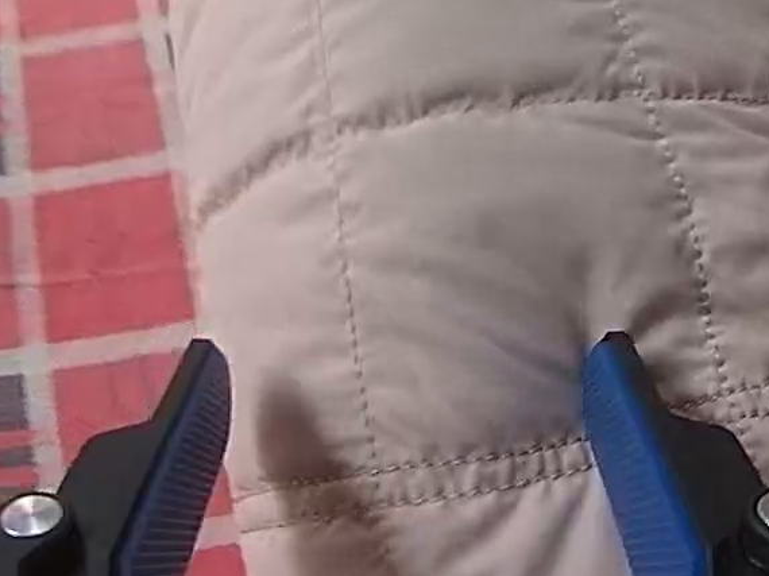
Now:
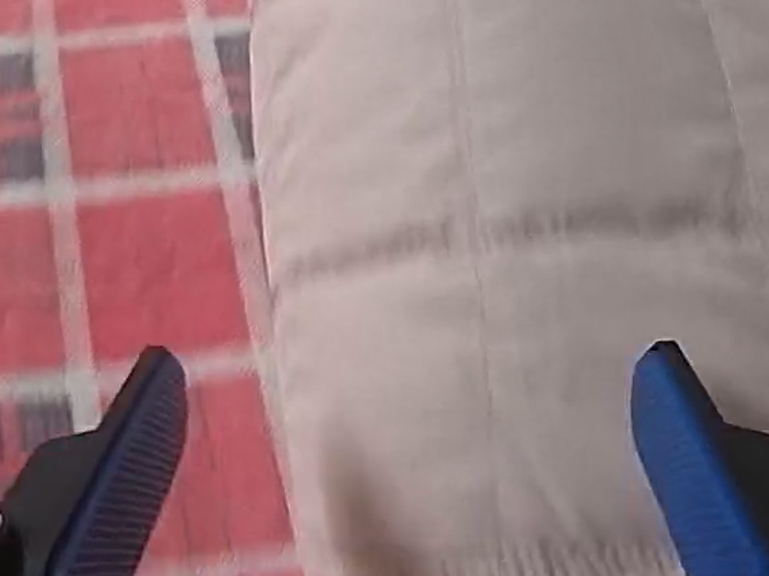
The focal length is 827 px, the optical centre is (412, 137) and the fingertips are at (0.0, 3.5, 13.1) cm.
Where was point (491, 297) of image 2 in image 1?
[347, 186]
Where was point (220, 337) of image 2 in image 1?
[168, 311]
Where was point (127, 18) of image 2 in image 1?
[86, 23]
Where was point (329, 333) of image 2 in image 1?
[218, 258]
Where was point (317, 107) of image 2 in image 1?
[206, 54]
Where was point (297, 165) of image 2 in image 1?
[197, 113]
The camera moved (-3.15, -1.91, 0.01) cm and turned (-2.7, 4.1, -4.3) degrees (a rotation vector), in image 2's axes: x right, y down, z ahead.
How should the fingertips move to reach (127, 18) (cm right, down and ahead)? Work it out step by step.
Match in image 1: (86, 23)
Lens distortion: too large to triangulate
Depth by eye ~ 22.9 cm
Right of the camera ~ -8.3 cm
Down from the camera ~ -3.5 cm
From the fingertips = (right, down, depth) - fingertips = (-8.3, -3.5, 22.9) - (0.0, 3.5, 13.1) = (-8.3, -7.0, 9.8) cm
Would closing now pinch that exact spot? no
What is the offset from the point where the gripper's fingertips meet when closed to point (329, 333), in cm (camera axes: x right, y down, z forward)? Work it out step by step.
Match in image 1: (218, 258)
Lens distortion: small
Without the rotation = (218, 258) rotated by (2.7, -4.1, 4.3) degrees = (148, 203)
Disparity in x = 148 - 329 = -181 px
Pixels from centre = 148 - 412 = -264 px
Depth = (focal length * move right - pixels from centre * move ahead) / disparity = (827 * (-3.15) - (-264) * 0.01) / (-181) = (-2605.05 - (-2.64)) / (-181) = -2602.41 / (-181) = 14.4 cm
Right of the camera = (x - centre x) * depth / focal length = (329 - 412) * 14.4 / 827 = -1.4 cm
Down from the camera = (y - centre y) * depth / focal length = (333 - 137) * 14.4 / 827 = 3.4 cm
From the fingertips = (right, down, depth) - fingertips = (-1.4, 3.4, 14.4) - (0.0, 3.5, 13.1) = (-1.4, -0.1, 1.3) cm
Would closing now pinch that exact spot? maybe
